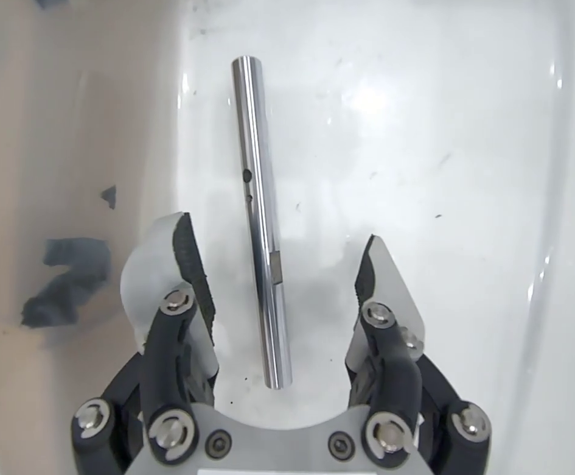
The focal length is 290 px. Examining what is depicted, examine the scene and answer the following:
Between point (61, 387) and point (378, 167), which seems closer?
point (61, 387)

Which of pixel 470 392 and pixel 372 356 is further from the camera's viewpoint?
pixel 470 392

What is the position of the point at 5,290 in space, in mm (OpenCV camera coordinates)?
(-76, 14, 72)

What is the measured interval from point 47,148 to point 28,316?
5.0 cm

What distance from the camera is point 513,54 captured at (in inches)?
4.70

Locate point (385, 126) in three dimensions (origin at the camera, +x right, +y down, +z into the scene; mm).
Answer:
(44, -49, 131)

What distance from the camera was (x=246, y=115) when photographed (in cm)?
13.5

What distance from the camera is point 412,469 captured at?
0.06 m

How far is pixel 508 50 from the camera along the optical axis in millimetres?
120

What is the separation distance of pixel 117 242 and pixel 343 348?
11.5cm

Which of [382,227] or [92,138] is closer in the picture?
[92,138]

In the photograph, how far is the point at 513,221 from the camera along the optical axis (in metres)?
0.13

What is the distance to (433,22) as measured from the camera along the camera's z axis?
0.403 ft

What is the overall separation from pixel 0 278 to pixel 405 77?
6.36 inches

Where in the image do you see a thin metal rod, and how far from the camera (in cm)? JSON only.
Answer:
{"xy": [258, 217], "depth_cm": 13.9}

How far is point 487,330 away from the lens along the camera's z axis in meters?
0.14

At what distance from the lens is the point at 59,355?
0.293ft
